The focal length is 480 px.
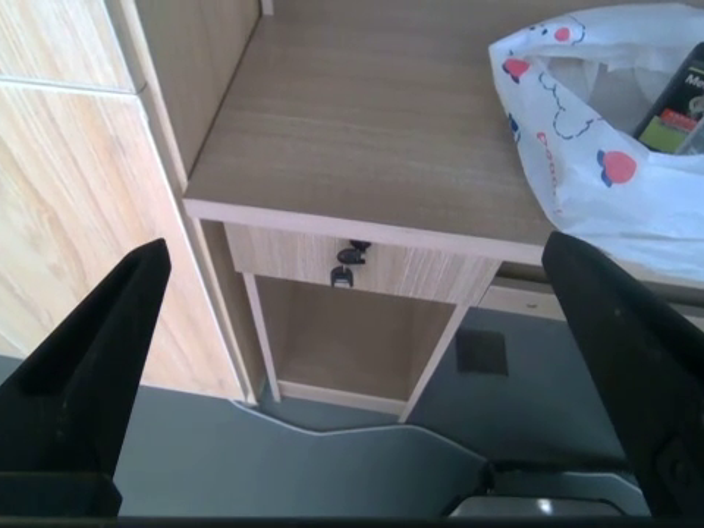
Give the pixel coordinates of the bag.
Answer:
[634,162]

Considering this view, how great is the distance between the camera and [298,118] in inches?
20.71

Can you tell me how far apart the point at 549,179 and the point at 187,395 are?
37.07 inches

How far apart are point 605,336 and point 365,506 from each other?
102.3cm

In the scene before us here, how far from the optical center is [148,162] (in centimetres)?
42.3

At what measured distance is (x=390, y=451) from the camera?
1067mm

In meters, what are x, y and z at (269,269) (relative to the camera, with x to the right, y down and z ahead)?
(-0.099, 0.007, 0.565)

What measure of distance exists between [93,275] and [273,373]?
41.5cm

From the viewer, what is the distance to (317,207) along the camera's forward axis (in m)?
0.457

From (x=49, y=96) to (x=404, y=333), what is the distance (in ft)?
2.712

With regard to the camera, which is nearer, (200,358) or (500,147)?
(500,147)

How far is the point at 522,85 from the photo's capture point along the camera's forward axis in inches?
17.76

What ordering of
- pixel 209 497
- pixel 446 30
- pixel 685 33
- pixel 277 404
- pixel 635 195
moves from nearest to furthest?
pixel 635 195, pixel 685 33, pixel 446 30, pixel 209 497, pixel 277 404

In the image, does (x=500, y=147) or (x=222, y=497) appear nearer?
(x=500, y=147)

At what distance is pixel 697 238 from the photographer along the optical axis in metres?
0.411

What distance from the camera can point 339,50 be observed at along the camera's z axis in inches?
23.72

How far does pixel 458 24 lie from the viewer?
658 millimetres

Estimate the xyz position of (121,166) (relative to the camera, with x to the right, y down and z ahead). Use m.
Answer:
(-0.216, -0.091, 0.431)
